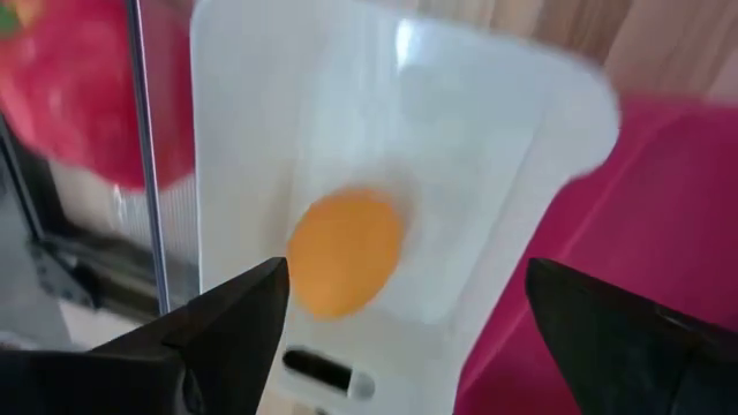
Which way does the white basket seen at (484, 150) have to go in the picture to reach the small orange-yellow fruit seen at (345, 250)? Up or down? Down.
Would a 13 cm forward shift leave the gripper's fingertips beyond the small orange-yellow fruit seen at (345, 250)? Yes.
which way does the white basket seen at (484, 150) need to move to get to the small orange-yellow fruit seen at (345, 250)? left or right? Left.
